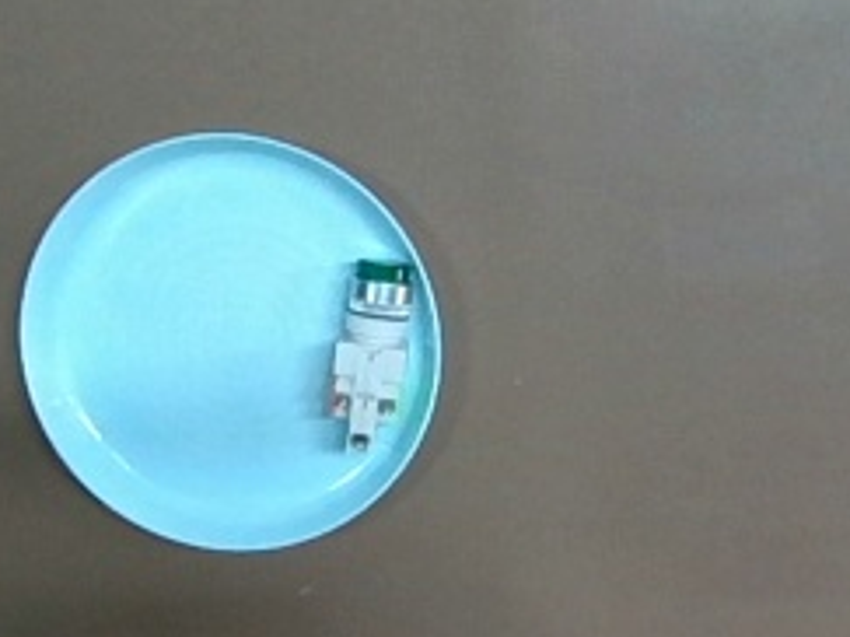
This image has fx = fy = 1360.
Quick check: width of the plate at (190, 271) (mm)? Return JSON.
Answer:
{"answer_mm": 185}
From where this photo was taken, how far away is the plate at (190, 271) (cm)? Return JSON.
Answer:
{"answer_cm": 59.9}
